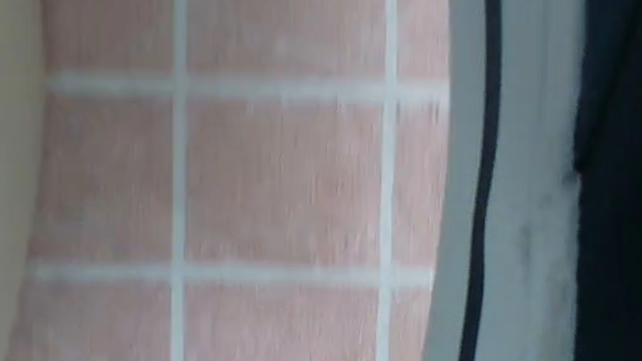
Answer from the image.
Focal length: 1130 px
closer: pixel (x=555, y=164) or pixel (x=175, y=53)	pixel (x=555, y=164)
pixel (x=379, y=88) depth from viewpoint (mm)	286
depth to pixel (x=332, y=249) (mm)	288
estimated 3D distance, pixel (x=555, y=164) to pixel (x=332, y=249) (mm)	163
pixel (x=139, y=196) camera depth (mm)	279
